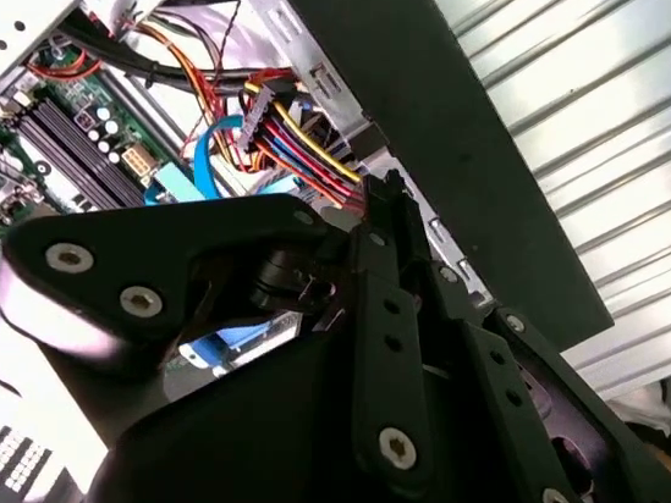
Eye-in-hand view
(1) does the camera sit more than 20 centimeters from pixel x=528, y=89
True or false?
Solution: True
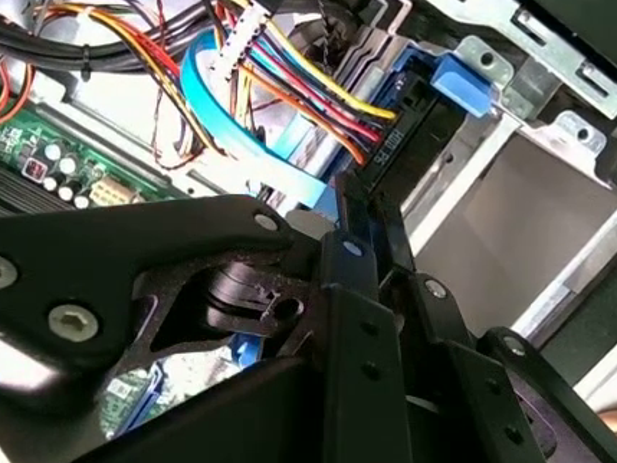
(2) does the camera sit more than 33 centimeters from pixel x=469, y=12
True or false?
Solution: False
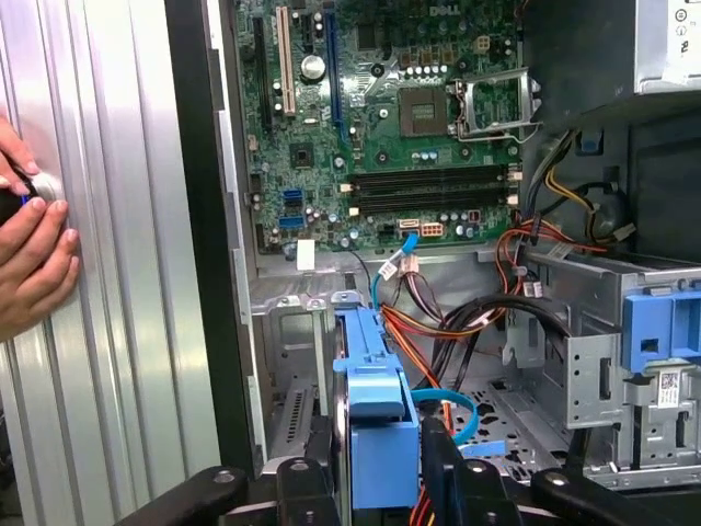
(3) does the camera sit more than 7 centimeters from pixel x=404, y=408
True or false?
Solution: True
